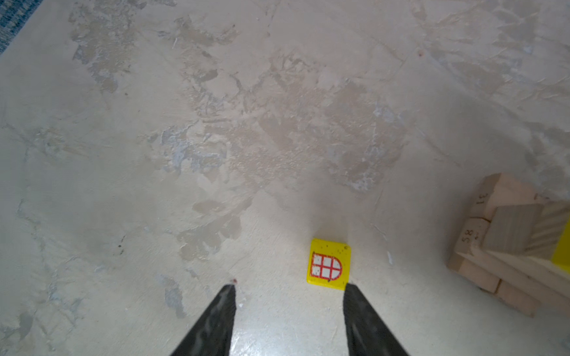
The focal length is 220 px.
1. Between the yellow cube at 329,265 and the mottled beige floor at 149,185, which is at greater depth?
The mottled beige floor.
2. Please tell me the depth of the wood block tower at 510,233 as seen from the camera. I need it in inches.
About 4.8 inches.
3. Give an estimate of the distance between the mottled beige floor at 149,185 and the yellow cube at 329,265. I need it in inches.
About 6.8 inches.
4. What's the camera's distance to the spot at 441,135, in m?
About 0.180 metres.
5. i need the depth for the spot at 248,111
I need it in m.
About 0.207 metres.
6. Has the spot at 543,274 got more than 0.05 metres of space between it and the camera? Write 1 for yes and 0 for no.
1
